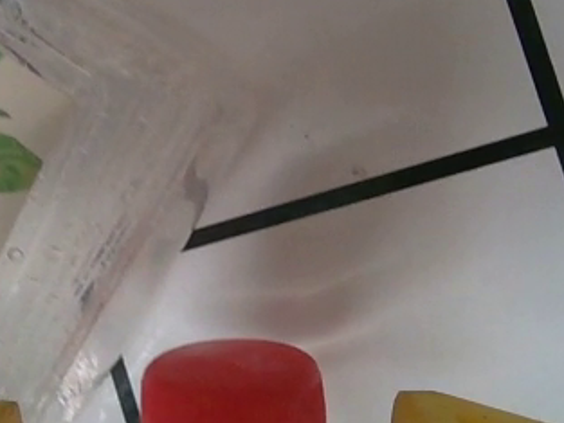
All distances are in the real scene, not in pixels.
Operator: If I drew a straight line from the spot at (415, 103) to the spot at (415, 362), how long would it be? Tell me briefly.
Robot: It's about 5.0cm.
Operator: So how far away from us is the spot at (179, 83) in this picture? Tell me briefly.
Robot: Depth: 8.9cm.
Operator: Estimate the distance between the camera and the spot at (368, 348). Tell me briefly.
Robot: It's roughly 14.6cm from the lens.
